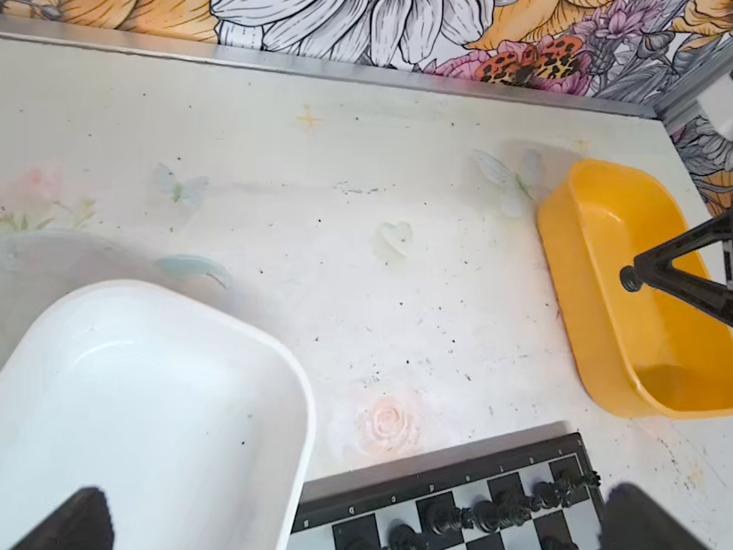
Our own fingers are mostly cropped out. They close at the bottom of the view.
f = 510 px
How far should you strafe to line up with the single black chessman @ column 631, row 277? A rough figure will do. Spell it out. Right: nineteen centimetres.
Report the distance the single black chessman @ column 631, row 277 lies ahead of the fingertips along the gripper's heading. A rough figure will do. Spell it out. Twenty-four centimetres.
